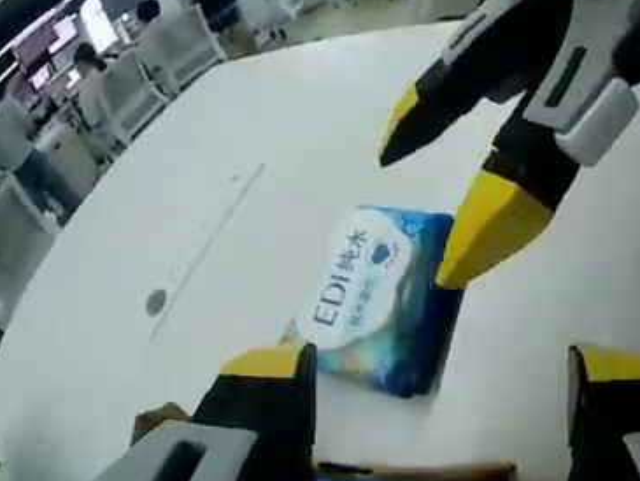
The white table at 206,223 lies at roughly 50 centimetres from the camera.
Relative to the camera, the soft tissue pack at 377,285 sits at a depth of 24 centimetres.
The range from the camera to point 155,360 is 38 centimetres.
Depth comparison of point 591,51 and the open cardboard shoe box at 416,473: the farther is the open cardboard shoe box at 416,473.
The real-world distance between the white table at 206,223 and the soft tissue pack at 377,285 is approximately 33 centimetres.
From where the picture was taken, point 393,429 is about 24 centimetres away.
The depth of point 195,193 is 56 centimetres.
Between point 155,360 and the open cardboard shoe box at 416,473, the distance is 33 centimetres.
